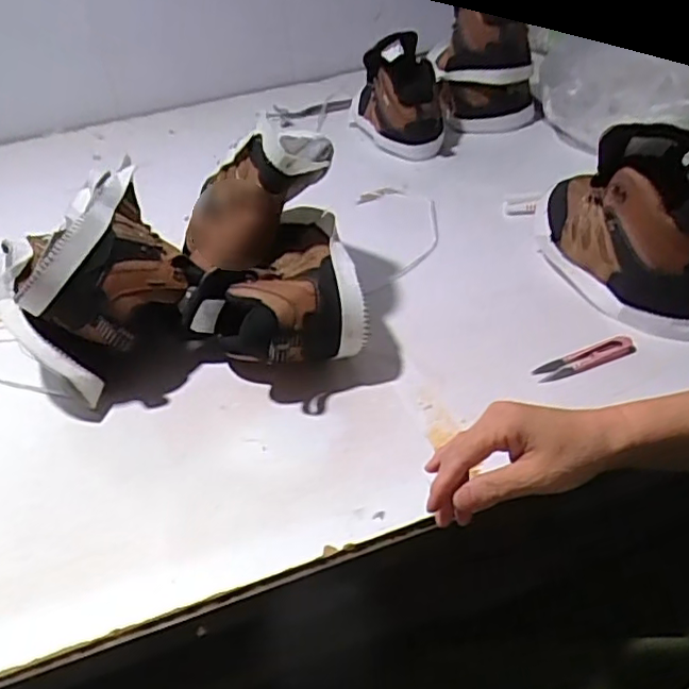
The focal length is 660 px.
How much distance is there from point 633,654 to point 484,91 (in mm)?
844

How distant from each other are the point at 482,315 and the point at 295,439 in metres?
0.261

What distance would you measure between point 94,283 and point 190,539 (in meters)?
0.244

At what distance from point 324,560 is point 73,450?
0.267 metres

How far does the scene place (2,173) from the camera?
4.057 ft

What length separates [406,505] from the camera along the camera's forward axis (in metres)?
0.512

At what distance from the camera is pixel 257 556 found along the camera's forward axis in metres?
0.488

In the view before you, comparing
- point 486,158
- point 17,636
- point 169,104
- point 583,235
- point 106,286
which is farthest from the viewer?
point 169,104

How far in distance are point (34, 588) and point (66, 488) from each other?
0.096 metres

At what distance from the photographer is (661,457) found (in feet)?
1.430

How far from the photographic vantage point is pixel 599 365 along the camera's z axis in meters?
0.623

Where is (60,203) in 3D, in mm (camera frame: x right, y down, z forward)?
(-534, -265, 1233)

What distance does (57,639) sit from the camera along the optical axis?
454mm

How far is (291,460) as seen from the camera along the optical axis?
1.868 ft

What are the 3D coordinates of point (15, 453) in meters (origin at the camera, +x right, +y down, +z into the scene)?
(-0.309, 0.102, 0.616)

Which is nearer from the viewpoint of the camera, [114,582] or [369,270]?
[114,582]

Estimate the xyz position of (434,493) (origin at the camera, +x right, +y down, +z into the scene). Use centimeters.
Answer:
(5.9, 9.9, 43.3)

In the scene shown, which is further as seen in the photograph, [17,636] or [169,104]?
[169,104]

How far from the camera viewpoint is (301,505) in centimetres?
52.5

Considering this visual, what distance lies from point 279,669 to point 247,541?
6.87 inches

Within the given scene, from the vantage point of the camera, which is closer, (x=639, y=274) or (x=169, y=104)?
(x=639, y=274)

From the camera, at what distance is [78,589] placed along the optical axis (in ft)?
1.588

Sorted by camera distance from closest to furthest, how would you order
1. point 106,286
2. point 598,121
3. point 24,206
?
1. point 106,286
2. point 598,121
3. point 24,206
